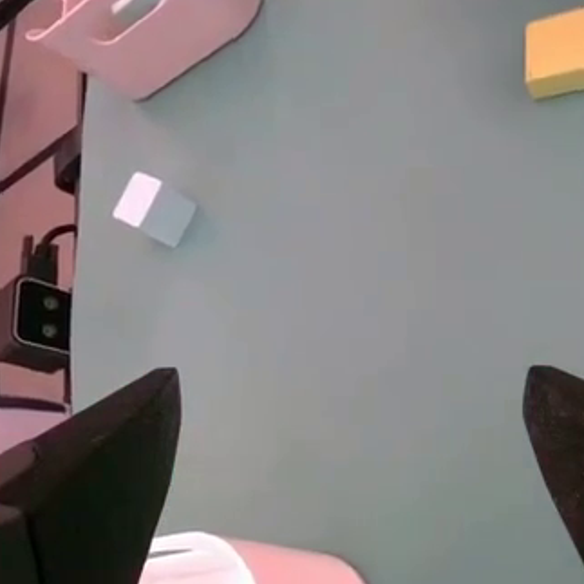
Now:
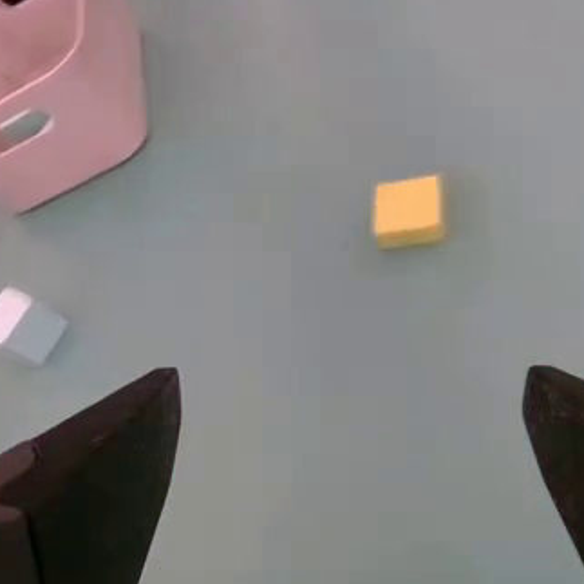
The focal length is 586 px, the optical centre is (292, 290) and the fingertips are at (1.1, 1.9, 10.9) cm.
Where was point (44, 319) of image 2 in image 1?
[174, 203]
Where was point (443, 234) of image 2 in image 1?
out of view
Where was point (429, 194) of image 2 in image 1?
out of view
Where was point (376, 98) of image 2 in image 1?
out of view
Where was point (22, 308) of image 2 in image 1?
[152, 192]
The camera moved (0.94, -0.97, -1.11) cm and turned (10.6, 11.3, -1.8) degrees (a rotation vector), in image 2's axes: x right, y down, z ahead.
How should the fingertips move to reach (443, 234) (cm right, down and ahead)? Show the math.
Match in image 1: out of view, so can't triangulate
Depth by eye ~ 26.4 cm
Right of the camera = (x - centre x) * depth / focal length = (443 - 292) * 26.4 / 586 = 6.8 cm
Down from the camera = (y - centre y) * depth / focal length = (234 - 290) * 26.4 / 586 = -2.5 cm
Offset = (right, down, depth) - fingertips = (6.8, -2.5, 26.4) - (1.1, 1.9, 10.9) = (5.7, -4.4, 15.5) cm
Between the fingers? no
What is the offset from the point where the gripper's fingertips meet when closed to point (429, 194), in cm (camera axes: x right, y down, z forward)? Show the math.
Match in image 1: out of view, so can't triangulate
Depth by eye ~ 26.6 cm
Right of the camera = (x - centre x) * depth / focal length = (429 - 292) * 26.6 / 586 = 6.2 cm
Down from the camera = (y - centre y) * depth / focal length = (194 - 290) * 26.6 / 586 = -4.4 cm
Offset = (right, down, depth) - fingertips = (6.2, -4.4, 26.6) - (1.1, 1.9, 10.9) = (5.1, -6.3, 15.7) cm
Between the fingers? no
